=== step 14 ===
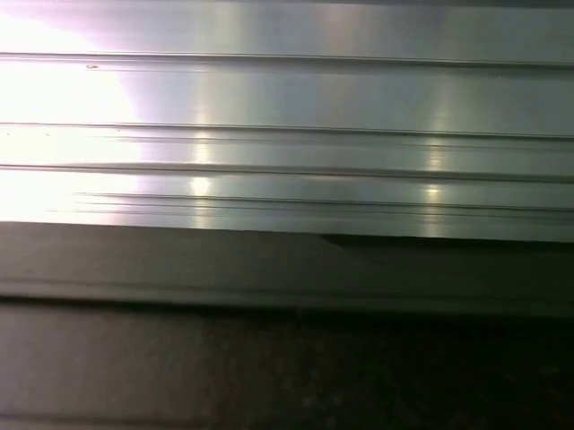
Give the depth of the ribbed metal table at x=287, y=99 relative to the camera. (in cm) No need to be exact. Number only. 21
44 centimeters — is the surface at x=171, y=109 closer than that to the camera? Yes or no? yes
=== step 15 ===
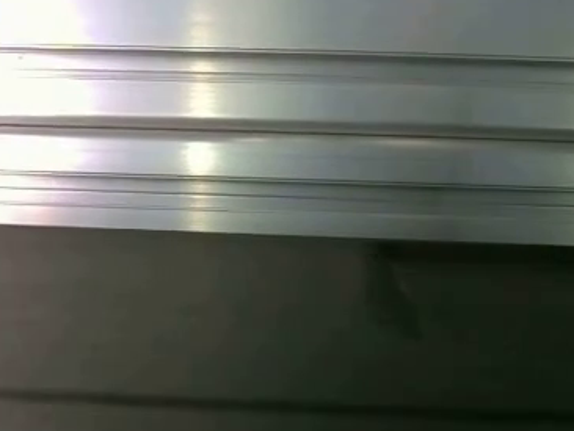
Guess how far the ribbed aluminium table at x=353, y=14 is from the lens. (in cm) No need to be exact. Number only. 20
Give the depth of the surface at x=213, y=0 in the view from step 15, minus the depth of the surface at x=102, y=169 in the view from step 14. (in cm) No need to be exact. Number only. -4
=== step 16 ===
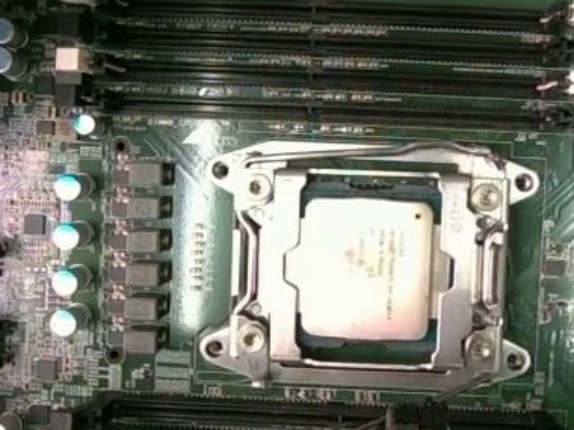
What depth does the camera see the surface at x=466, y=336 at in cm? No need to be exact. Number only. 18
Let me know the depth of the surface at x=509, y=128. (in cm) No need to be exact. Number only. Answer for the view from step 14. 21
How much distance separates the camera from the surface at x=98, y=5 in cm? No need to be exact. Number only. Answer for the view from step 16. 18
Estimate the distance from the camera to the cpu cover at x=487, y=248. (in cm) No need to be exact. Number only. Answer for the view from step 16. 17
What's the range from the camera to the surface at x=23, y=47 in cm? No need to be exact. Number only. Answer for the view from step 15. 22
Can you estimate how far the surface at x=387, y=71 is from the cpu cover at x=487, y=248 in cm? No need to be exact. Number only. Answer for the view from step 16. 6
